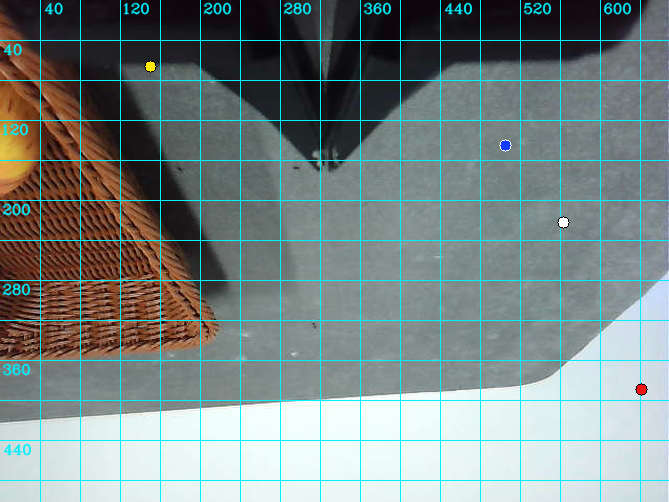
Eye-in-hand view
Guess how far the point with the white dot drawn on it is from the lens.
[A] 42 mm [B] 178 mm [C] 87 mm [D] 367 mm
D
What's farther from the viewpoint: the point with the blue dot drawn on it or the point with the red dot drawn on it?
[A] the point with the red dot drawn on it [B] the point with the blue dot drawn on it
A
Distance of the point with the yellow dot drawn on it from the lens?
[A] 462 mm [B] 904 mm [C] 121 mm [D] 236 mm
D
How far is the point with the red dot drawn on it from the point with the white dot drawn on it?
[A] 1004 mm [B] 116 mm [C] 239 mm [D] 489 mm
D
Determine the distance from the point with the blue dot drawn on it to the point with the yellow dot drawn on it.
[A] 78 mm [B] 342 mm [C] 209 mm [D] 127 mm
C
